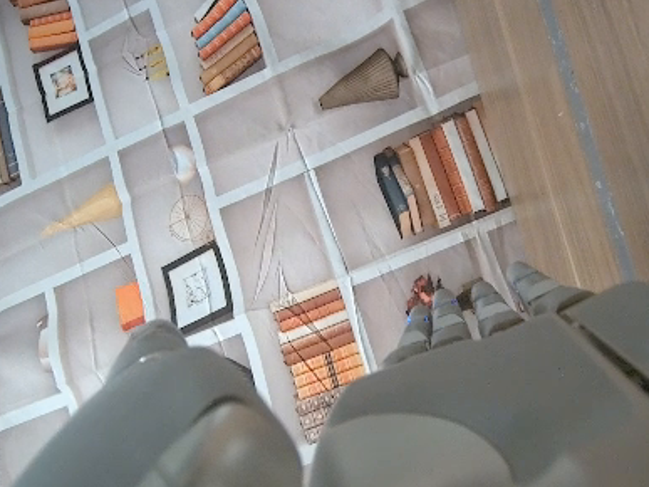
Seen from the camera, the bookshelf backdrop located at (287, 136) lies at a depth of 0.593 m.
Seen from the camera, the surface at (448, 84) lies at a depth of 0.518 m.
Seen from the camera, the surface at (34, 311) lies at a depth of 0.702 m.
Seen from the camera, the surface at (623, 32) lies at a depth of 0.164 m.
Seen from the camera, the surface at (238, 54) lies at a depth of 0.639 m.
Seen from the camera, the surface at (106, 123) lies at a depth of 0.706 m.
